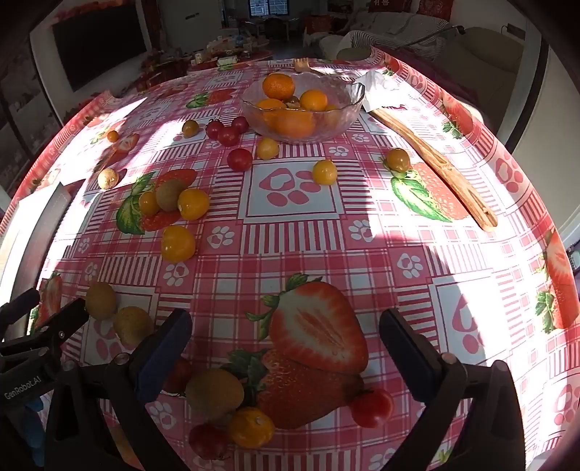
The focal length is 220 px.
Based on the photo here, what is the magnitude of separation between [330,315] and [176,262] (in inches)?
4.02

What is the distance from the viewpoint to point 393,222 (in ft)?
0.484

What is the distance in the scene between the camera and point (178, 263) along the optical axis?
0.459ft

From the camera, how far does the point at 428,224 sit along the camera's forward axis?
145 millimetres

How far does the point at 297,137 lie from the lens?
0.179 meters

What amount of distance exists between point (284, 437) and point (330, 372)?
44 millimetres

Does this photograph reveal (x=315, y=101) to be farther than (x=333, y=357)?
Yes

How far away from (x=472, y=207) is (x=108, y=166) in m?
0.425

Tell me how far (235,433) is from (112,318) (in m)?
0.116

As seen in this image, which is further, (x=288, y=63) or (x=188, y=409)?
(x=288, y=63)

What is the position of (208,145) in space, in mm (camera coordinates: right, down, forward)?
(-82, -110, 213)

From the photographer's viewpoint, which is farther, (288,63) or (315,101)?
(288,63)

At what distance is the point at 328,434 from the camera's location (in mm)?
83

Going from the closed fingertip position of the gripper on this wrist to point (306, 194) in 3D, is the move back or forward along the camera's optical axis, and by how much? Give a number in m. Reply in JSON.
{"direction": "forward", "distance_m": 0.036}

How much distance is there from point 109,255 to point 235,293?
0.402 ft

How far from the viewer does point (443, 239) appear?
0.138m

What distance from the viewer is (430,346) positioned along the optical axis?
0.069m

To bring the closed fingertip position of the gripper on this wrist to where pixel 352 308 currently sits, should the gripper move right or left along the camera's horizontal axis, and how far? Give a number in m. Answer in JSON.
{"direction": "right", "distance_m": 0.038}

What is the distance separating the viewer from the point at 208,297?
0.127 metres

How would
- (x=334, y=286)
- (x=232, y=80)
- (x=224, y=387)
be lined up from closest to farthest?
1. (x=224, y=387)
2. (x=334, y=286)
3. (x=232, y=80)

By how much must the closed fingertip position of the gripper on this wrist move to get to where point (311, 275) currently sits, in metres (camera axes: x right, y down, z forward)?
(0.015, -0.020, 0.002)

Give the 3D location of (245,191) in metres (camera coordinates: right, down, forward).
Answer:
(-0.031, -0.045, 0.171)

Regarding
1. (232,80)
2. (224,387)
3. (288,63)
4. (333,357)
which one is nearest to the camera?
(224,387)

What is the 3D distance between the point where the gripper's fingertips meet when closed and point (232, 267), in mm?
42

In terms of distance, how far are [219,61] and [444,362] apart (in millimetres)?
1873

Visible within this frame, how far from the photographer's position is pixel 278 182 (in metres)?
0.174

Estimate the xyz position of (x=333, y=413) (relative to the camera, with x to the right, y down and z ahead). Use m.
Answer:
(0.025, 0.086, 0.090)
